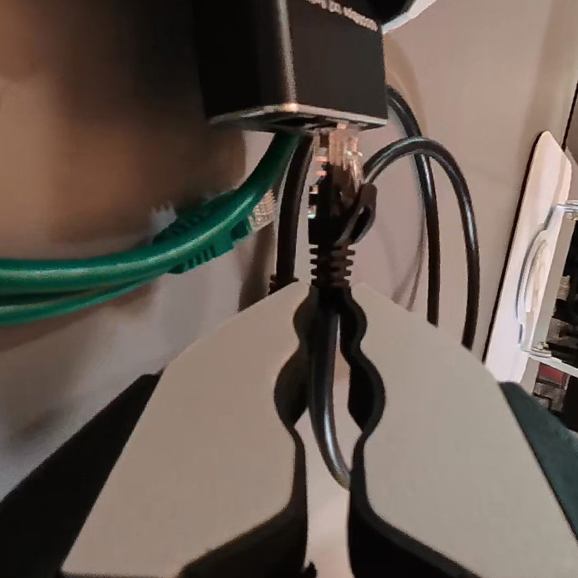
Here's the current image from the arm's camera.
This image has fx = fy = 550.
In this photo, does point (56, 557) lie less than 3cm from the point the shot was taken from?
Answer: no
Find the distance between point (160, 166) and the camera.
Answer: ~13.8cm
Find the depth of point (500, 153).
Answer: ~34.8cm
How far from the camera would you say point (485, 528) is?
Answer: ~6.7cm
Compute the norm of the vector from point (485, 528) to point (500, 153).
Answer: ~32.5cm
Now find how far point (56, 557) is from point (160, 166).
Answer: ~9.4cm
